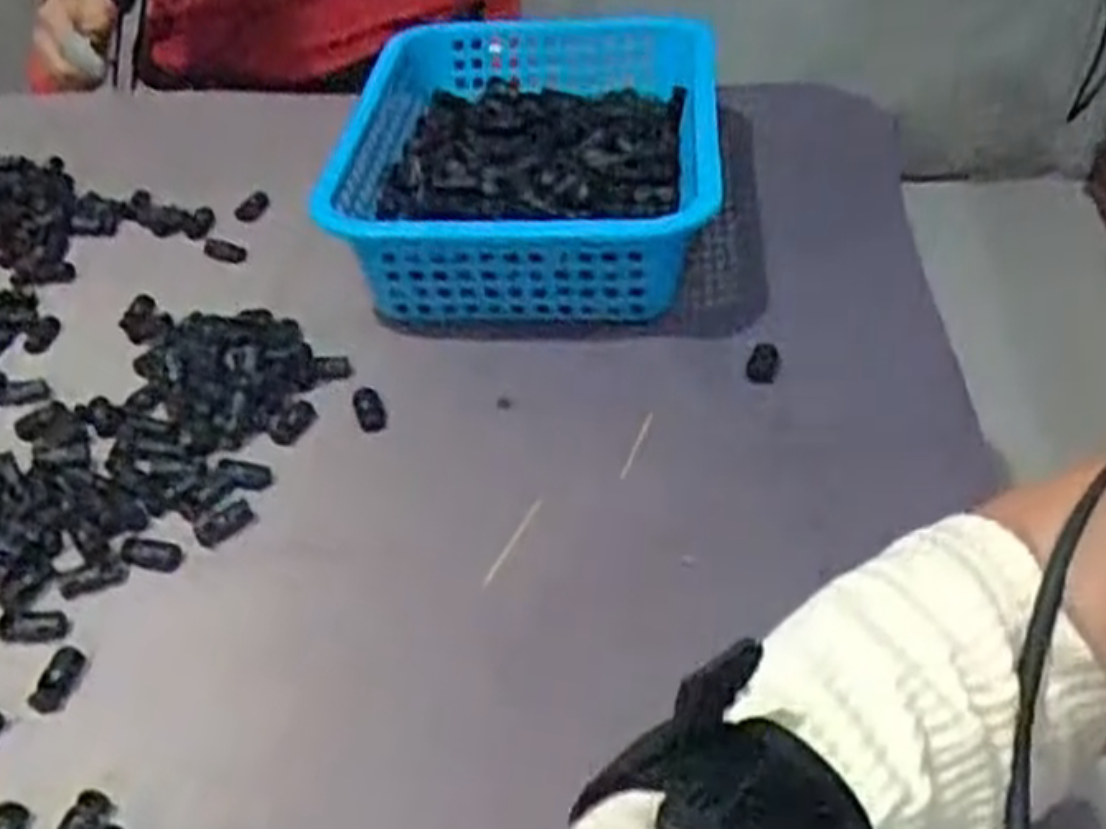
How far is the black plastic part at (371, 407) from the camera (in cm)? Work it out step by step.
Edges: (361, 387), (377, 433)
Real size ~ 2.5 cm
Size in pixels = sqrt((377 - 361)**2 + (433 - 387)**2) = 49 px
Focal length ~ 1250 px
Distance = focal length * real size / size in pixels = 1250 * 2.5 / 49 = 63.8 cm
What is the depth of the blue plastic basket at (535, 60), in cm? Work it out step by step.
Edges: (311, 191), (723, 189)
Real size ~ 25.9 cm
Size in pixels = sqrt((723 - 311)**2 + (191 - 189)**2) = 412 px
Distance = focal length * real size / size in pixels = 1250 * 25.9 / 412 = 78.6 cm
